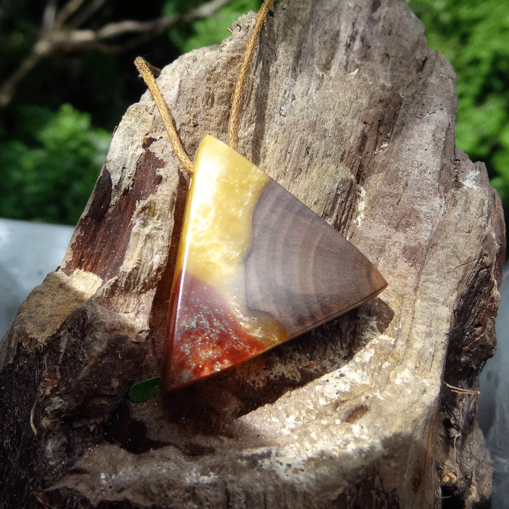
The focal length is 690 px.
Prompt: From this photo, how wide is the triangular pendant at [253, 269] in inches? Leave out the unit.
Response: 1.3

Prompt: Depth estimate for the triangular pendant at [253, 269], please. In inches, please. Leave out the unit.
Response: 4.5

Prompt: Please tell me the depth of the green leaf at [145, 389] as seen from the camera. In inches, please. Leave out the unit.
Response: 4.3

